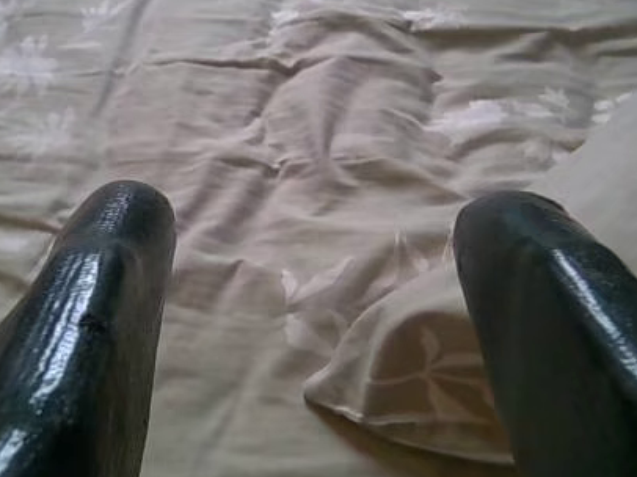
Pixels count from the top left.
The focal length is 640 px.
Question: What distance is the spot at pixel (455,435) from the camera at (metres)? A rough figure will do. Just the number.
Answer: 0.35

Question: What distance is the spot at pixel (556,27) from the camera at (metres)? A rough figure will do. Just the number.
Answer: 0.62

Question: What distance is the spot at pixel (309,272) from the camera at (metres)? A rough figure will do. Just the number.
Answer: 0.43

